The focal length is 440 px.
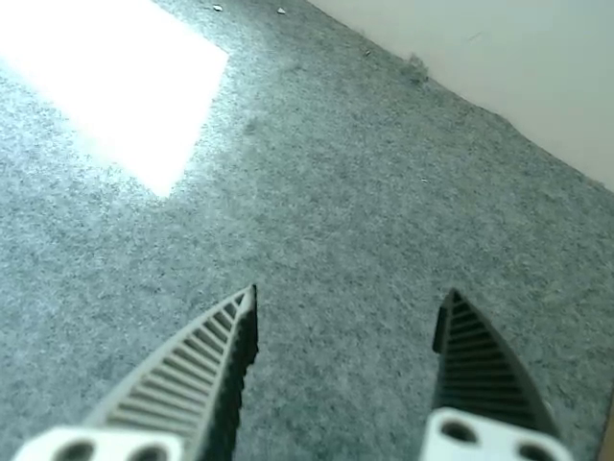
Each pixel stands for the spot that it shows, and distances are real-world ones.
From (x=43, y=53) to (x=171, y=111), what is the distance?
7.5 centimetres

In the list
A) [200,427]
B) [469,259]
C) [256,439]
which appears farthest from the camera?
[469,259]

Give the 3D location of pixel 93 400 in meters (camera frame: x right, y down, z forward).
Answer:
(-0.080, 0.067, 0.171)

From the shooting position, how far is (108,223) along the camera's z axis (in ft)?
0.660

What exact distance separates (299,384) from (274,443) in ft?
0.084

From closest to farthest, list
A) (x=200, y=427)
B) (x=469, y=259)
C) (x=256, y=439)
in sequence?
(x=200, y=427) → (x=256, y=439) → (x=469, y=259)

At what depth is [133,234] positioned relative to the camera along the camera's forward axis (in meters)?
0.201

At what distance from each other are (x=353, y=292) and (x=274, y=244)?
4.7cm

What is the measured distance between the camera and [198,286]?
200 millimetres

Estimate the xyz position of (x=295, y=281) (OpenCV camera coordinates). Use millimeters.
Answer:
(-2, 26, 214)

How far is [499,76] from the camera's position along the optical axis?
13.39 inches

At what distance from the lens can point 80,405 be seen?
0.169 m

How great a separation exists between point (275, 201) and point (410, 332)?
0.316ft

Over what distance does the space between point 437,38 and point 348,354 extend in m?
0.257

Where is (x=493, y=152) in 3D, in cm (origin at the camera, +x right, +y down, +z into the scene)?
(13.3, -5.2, 30.1)

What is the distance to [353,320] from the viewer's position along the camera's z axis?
215 mm

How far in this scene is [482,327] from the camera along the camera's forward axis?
0.388ft

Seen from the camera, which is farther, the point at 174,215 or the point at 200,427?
the point at 174,215

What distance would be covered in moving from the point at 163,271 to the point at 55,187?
0.063 meters

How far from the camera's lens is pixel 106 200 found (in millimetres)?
205

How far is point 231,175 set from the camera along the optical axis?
22.9cm

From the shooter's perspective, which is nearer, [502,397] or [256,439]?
[502,397]

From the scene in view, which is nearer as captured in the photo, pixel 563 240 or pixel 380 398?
pixel 380 398
